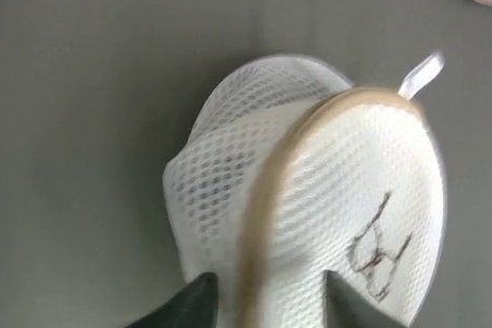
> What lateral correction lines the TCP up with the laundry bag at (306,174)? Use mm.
14 millimeters right.
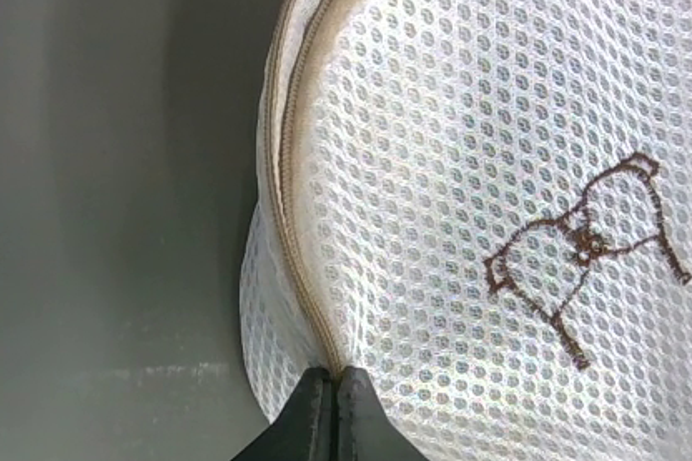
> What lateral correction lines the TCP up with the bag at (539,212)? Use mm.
52 millimeters right.
